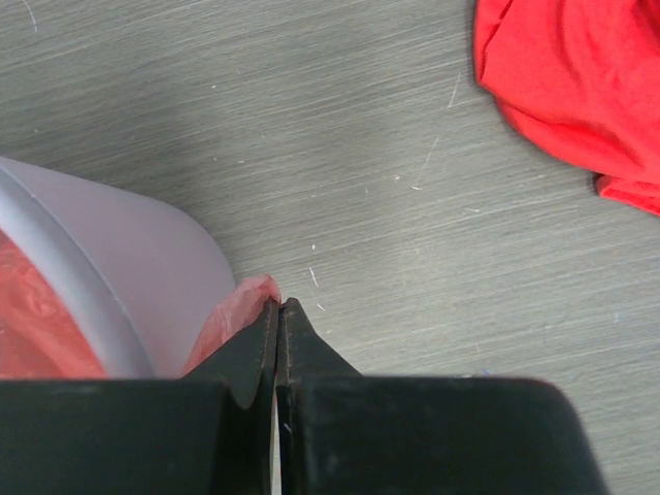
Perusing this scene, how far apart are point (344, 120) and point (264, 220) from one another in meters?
0.104

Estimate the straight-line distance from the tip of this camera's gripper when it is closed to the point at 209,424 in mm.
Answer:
112

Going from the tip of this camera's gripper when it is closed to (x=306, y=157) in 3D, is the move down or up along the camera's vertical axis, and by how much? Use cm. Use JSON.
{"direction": "up", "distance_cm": 9.3}

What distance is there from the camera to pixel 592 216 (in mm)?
382

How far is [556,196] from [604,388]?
16.8 centimetres

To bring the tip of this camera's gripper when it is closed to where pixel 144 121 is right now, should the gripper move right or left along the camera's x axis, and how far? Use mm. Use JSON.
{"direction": "left", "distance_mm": 134}

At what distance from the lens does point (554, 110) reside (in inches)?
13.42

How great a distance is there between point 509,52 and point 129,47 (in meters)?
0.296

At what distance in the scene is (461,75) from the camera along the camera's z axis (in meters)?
0.366

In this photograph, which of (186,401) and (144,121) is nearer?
(186,401)

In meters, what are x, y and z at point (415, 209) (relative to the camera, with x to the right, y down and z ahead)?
(0.068, -0.031, 0.374)

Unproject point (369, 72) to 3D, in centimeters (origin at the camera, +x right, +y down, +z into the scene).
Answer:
(3.1, -13.9, 36.2)

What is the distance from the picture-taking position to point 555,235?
382 millimetres

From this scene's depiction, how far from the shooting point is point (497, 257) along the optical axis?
0.381m

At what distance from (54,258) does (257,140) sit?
0.270m

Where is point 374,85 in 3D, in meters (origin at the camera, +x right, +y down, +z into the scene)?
(0.035, -0.130, 0.363)

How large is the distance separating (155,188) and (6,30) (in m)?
0.178

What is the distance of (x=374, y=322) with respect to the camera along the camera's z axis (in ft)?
1.248

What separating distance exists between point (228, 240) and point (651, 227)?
0.344 metres

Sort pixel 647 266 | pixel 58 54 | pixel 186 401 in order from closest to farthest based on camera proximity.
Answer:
pixel 186 401 < pixel 58 54 < pixel 647 266

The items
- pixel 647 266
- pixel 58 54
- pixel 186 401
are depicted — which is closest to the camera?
pixel 186 401

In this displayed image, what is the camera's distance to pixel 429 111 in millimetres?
367

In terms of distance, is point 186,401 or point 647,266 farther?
point 647,266

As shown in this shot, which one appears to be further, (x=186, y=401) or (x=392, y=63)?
(x=392, y=63)

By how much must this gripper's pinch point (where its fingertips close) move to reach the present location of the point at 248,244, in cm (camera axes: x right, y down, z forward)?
(-5.1, -2.2, 22.0)

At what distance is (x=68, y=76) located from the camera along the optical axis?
1.140ft

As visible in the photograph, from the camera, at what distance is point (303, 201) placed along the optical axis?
0.368 m
